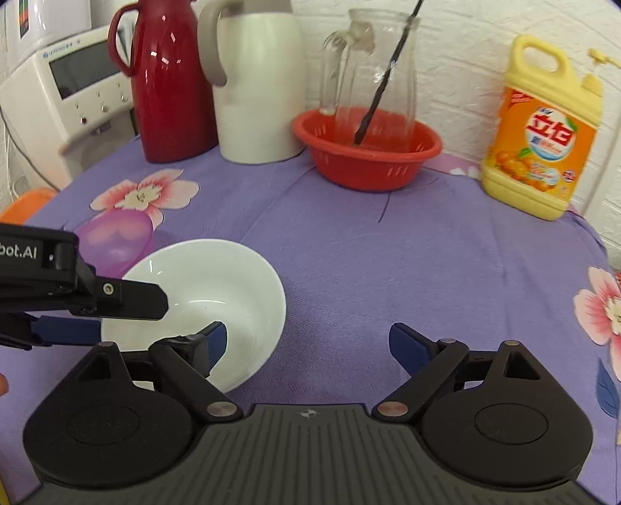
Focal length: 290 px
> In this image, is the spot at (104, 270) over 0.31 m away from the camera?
no
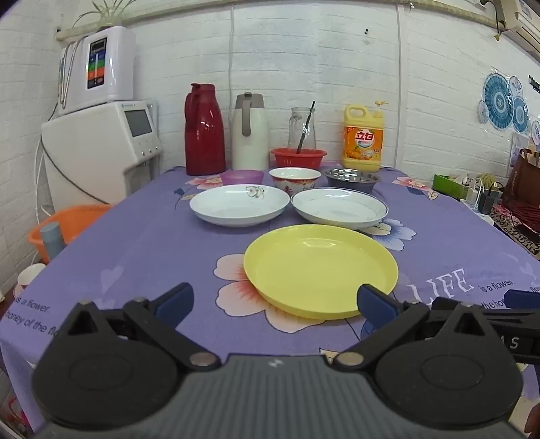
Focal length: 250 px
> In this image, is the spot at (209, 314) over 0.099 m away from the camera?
yes
